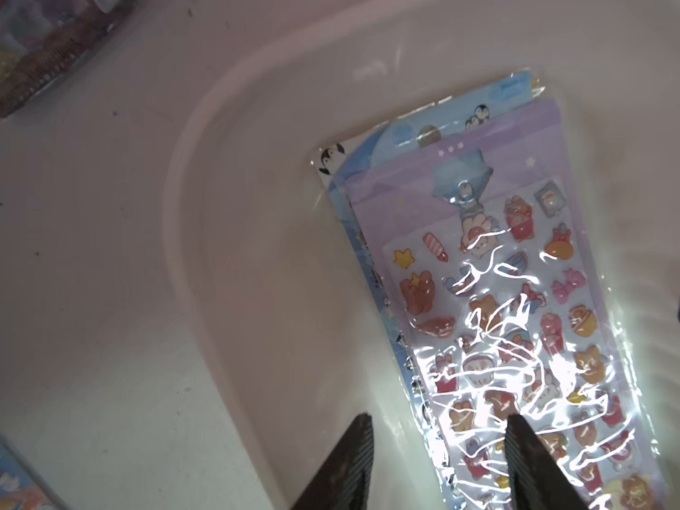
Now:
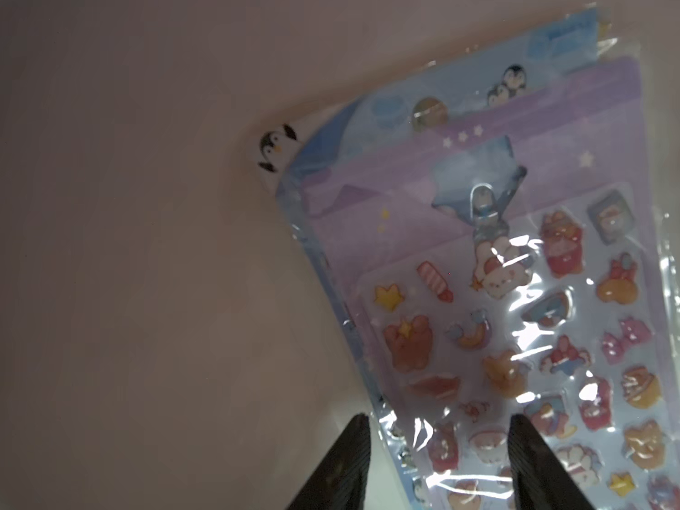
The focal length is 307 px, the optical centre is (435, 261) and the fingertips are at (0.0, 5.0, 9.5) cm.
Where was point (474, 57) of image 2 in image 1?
[455, 100]
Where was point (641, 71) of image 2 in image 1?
[559, 106]
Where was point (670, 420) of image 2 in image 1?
[605, 345]
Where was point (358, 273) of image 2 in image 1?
[382, 242]
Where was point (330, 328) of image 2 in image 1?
[361, 289]
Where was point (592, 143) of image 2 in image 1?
[534, 151]
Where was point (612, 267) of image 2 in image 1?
[554, 233]
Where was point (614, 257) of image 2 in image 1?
[554, 226]
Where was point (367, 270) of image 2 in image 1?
[389, 240]
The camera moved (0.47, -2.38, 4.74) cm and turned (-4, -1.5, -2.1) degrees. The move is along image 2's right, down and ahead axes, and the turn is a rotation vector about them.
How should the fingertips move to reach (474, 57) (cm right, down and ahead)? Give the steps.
Match in image 1: (455, 100)
Lens distortion: small, but non-square pixels can throw off triangulation
Depth ≈ 8.6 cm
Right of the camera ≈ 1.1 cm
Down from the camera ≈ -5.3 cm
From the fingertips = (right, down, depth) − fingertips = (1.1, -5.3, 8.6) − (0.0, 5.0, 9.5) = (1.1, -10.3, -0.9) cm
Between the fingers? no
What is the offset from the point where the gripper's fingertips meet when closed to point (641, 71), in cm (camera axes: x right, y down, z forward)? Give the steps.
Match in image 1: (559, 106)
Lens distortion: small
Corrected for the turn = (559, 106) rotated by (4, 1.5, 2.1) degrees = (580, 81)
Shift in x = 580 − 641 = -61 px
Pixels from centre = 580 − 435 = 145 px
Depth = (focal length × move right − pixels from centre × move ahead) / shift = (307 × 0.47 − 145 × 4.74) / (-61) = (144.29 − 687.3) / (-61) = -543.01 / (-61) = 8.9 cm
Right of the camera ≈ 6.0 cm
Down from the camera ≈ -5.2 cm
From the fingertips = (right, down, depth) − fingertips = (6.0, -5.2, 8.9) − (0.0, 5.0, 9.5) = (6.0, -10.2, -0.6) cm
Between the fingers? no
